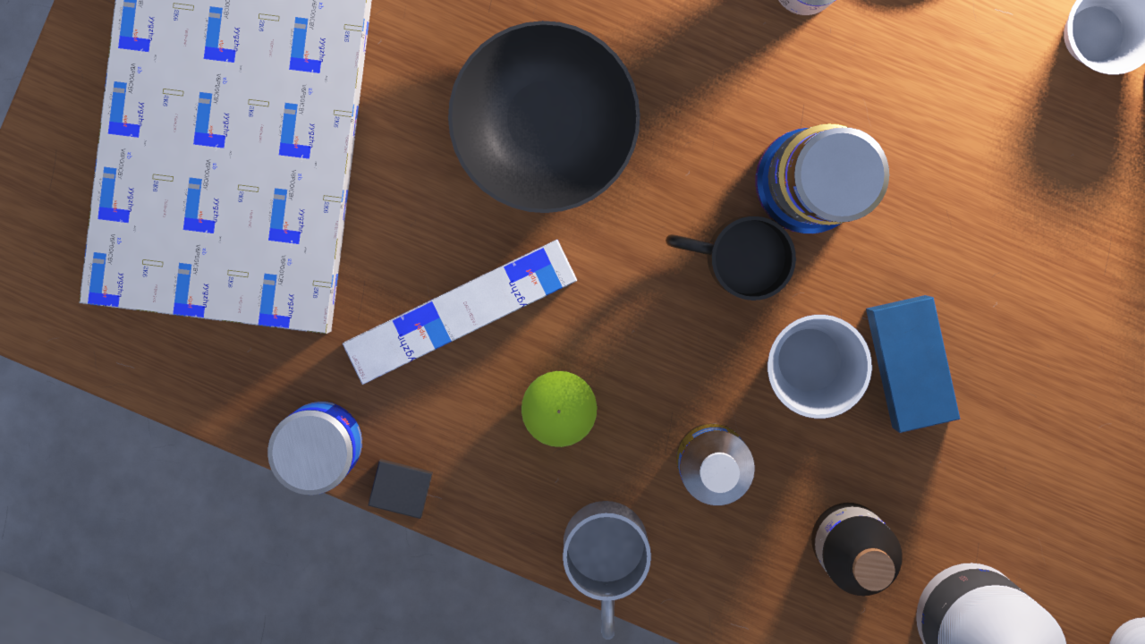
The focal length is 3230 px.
How much distance separates the camera from the bottle near (856, 549)? A rough figure will do. Reply in plain English.
The range from the camera to the bottle near (856, 549) is 2.4 metres.
Give me the depth of the cup near (1107, 34). A rough figure will do. Reply in plain English.
Relative to the camera, the cup near (1107, 34) sits at a depth of 2.6 metres.
Range to the block near (400, 488)? A rough figure will do. Reply in plain English.
The depth of the block near (400, 488) is 2.6 metres.
Now determine: point (361, 514) or point (157, 143), which is farther from the camera? Reply in plain English.
Measured from the camera, the farther of point (361, 514) and point (157, 143) is point (361, 514).
depth from camera for point (780, 211)
A rough figure will do. Reply in plain English.
In camera coordinates, point (780, 211) has a depth of 2.6 metres.
